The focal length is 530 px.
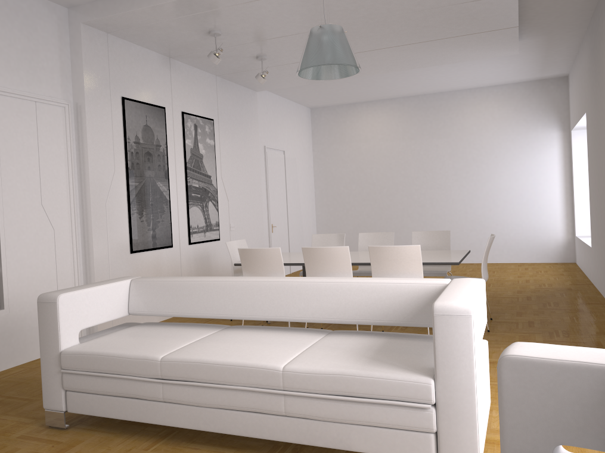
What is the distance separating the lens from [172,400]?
2.95 m

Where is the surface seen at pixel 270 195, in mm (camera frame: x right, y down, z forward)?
(-593, -572, 9715)

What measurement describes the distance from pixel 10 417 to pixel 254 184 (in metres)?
5.75

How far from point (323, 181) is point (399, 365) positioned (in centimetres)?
935

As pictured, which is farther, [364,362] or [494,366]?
[494,366]

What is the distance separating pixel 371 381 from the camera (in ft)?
8.18

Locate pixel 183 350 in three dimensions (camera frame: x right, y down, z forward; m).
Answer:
(-0.68, 0.71, 3.05)

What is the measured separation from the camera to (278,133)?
10197 millimetres

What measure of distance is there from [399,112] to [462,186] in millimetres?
2018

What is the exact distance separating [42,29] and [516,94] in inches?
330

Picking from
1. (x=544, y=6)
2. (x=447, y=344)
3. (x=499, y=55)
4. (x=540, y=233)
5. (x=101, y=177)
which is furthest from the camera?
(x=540, y=233)

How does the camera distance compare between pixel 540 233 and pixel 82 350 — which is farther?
pixel 540 233

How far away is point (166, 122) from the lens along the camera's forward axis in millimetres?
6658

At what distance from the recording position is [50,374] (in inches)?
130

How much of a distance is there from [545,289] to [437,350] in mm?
5708

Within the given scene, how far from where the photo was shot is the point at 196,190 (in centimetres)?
722

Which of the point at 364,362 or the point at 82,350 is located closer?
the point at 364,362

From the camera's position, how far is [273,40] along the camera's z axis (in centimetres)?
628

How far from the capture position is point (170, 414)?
2.97 metres

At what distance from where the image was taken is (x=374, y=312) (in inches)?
123

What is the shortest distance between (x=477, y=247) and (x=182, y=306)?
27.0ft

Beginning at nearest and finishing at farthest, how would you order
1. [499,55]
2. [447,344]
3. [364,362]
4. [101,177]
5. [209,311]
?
[447,344]
[364,362]
[209,311]
[101,177]
[499,55]

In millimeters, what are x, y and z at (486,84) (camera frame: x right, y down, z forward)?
(3580, -2758, 10217)
